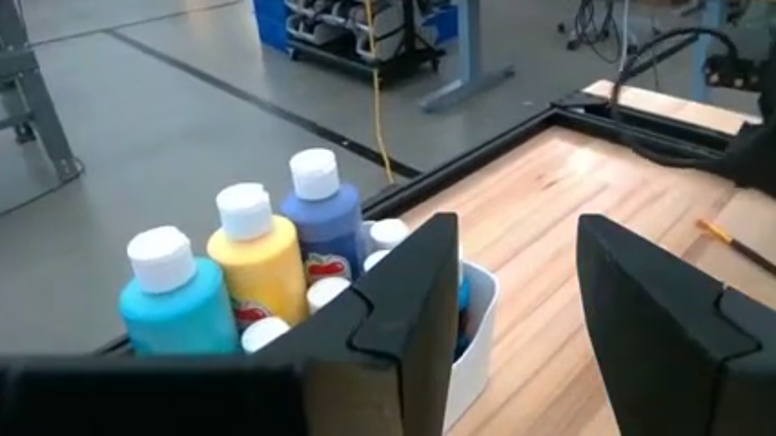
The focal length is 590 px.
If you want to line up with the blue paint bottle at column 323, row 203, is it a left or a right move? left
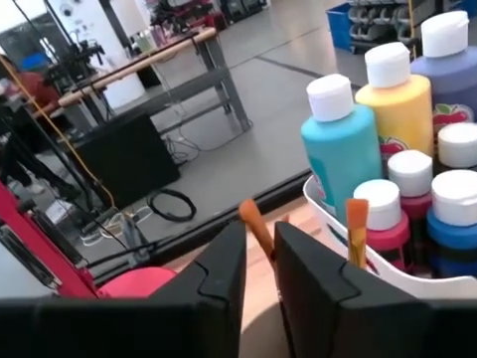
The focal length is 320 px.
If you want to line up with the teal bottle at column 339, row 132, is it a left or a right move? right
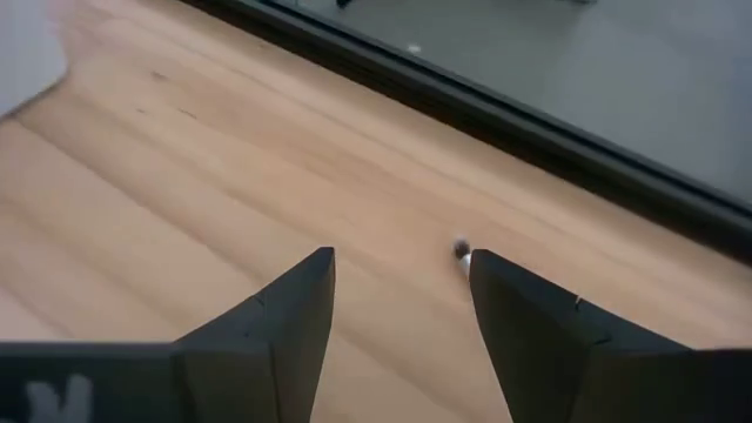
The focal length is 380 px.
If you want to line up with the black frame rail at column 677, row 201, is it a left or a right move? right
